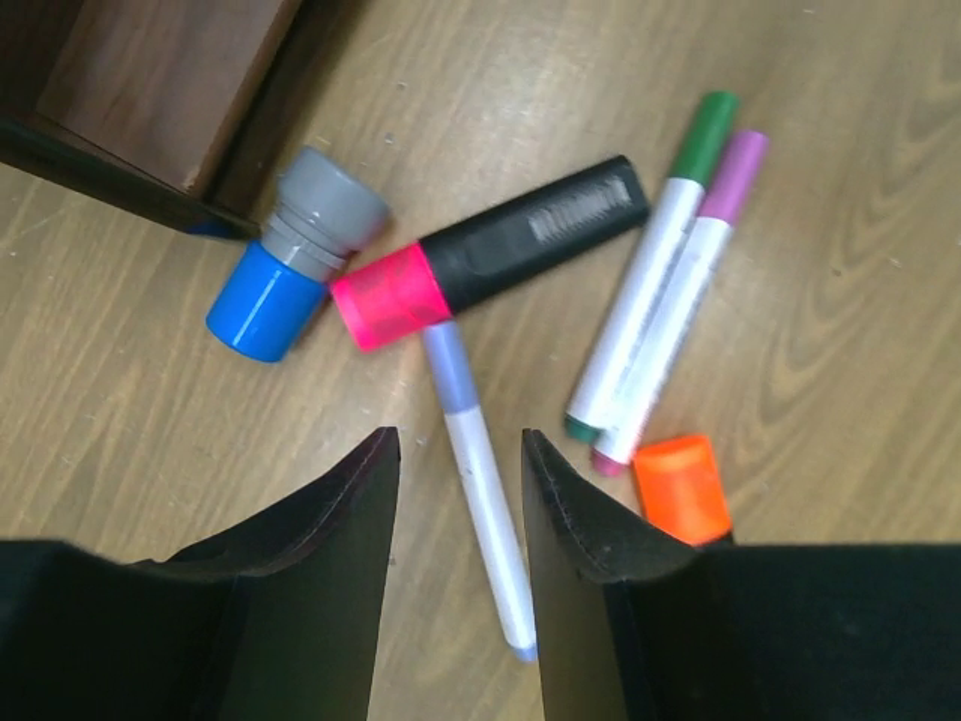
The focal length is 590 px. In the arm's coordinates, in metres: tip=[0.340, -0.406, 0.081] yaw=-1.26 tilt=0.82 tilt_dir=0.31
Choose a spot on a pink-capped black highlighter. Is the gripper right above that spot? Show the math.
Pink-capped black highlighter: at (497, 257)
Spot straight below the gripper: (465, 415)
Error right in the image ≈ 0.011 m
Error up in the image ≈ 0.051 m
Image right, in the arm's axes = (cos(yaw), sin(yaw)) = (cos(-1.26), sin(-1.26)) = (0.306, -0.952)
Image up, in the arm's axes = (-sin(yaw), cos(yaw)) = (0.952, 0.306)
Move = error right * image right + error up * image up = 0.011 * (0.306, -0.952) + 0.051 * (0.952, 0.306) = (0.052, 0.005) m
New position = tip + move = (0.340, -0.406) + (0.052, 0.005) = (0.392, -0.401) m
Distance to move = sqrt(0.052^2 + 0.005^2) = 0.052 m
Lined up (within 0.02 m)? 0.052 >= 0.02, so no
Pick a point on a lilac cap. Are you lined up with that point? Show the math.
Lilac cap: at (451, 370)
Spot straight below the gripper: (465, 415)
Error right in the image ≈ -0.005 m
Error up in the image ≈ 0.015 m
Image right, in the arm's axes = (cos(yaw), sin(yaw)) = (cos(-1.26), sin(-1.26)) = (0.306, -0.952)
Image up, in the arm's axes = (-sin(yaw), cos(yaw)) = (0.952, 0.306)
Move = error right * image right + error up * image up = -0.005 * (0.306, -0.952) + 0.015 * (0.952, 0.306) = (0.013, 0.009) m
New position = tip + move = (0.340, -0.406) + (0.013, 0.009) = (0.353, -0.397) m
Distance to move = sqrt(0.013^2 + 0.009^2) = 0.016 m
Lined up (within 0.02 m)? 0.016 < 0.02, so yes
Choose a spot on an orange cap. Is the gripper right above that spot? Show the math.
Orange cap: at (680, 485)
Spot straight below the gripper: (465, 415)
Error right in the image ≈ 0.071 m
Error up in the image ≈ -0.023 m
Image right, in the arm's axes = (cos(yaw), sin(yaw)) = (cos(-1.26), sin(-1.26)) = (0.306, -0.952)
Image up, in the arm's axes = (-sin(yaw), cos(yaw)) = (0.952, 0.306)
Move = error right * image right + error up * image up = 0.071 * (0.306, -0.952) + (-0.023) * (0.952, 0.306) = (0.000, -0.075) m
New position = tip + move = (0.340, -0.406) + (0.000, -0.075) = (0.340, -0.481) m
Distance to move = sqrt(0.000^2 + (-0.075)^2) = 0.075 m
Lined up (within 0.02 m)? 0.075 >= 0.02, so no
